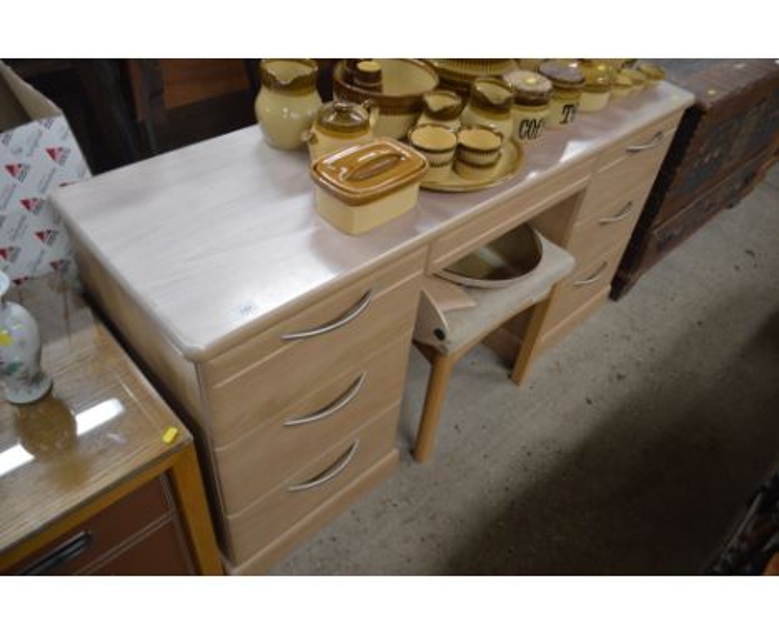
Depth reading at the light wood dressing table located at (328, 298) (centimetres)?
130 centimetres

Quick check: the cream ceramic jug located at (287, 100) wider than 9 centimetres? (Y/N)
Y

